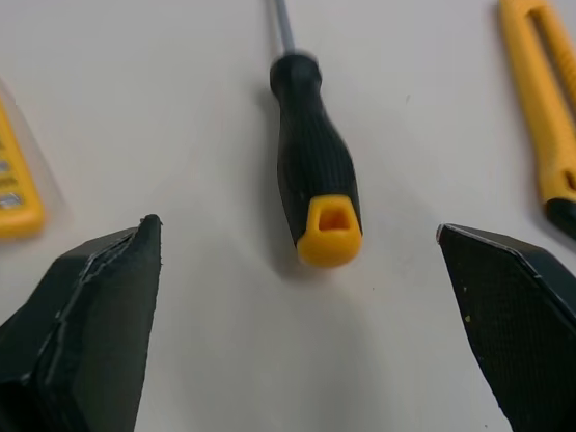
**Question:** what depth is point (387, 311) at
**Answer:** 11.7 centimetres

**Question:** Point (283, 394) is how far from point (552, 201)?
**Answer:** 11.7 centimetres

**Question:** How far does the camera sit from point (552, 201)?
**Answer:** 14.7 centimetres

**Question:** depth check: point (348, 417) beyond point (290, 162)?
**Answer:** No

**Question:** I need to know: is point (365, 366) over 8 centimetres from the camera?
**Answer:** Yes

**Question:** please estimate depth for point (283, 394)
**Answer:** 10.5 centimetres

